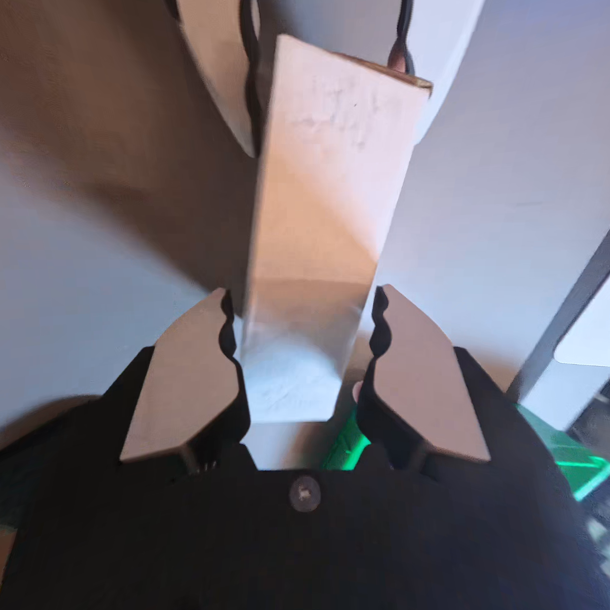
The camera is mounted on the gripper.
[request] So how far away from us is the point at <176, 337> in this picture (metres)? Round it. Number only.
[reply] 0.09
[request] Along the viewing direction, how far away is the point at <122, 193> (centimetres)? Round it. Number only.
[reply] 17
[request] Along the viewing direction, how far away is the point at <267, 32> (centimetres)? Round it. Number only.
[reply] 16
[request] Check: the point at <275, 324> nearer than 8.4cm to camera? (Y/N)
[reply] N
